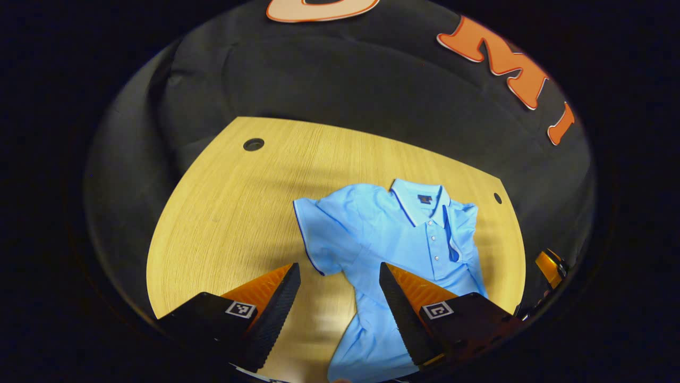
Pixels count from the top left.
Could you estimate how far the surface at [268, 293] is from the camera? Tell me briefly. Seen from the camera, the surface at [268, 293] lies at a depth of 89 mm.
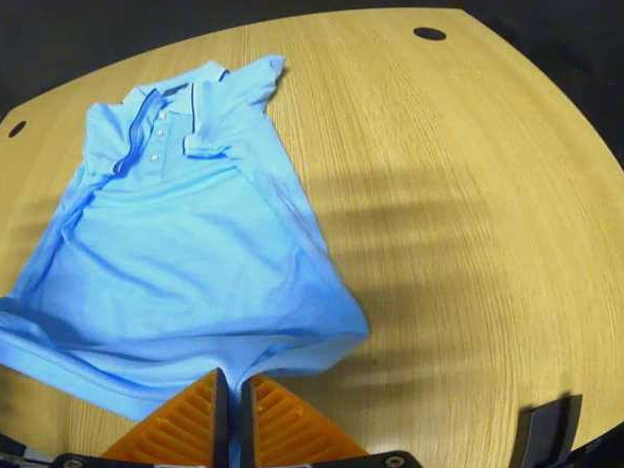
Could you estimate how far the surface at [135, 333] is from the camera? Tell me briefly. Seen from the camera, the surface at [135, 333] lies at a depth of 231 mm.
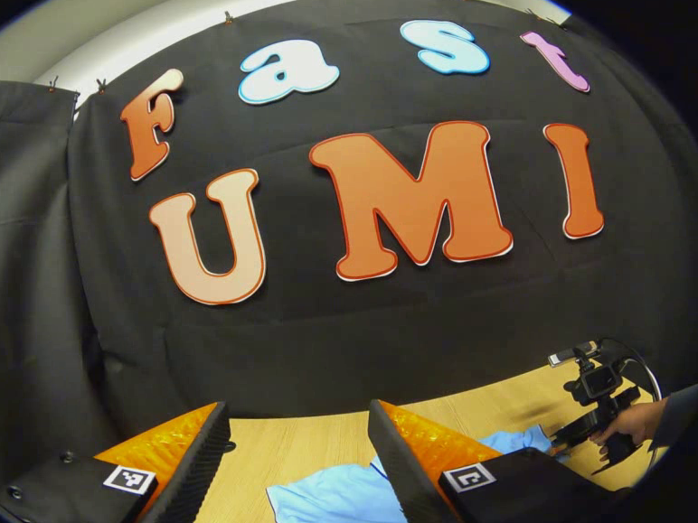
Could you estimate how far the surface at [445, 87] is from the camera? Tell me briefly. Seen from the camera, the surface at [445, 87] lies at a depth of 503 mm.
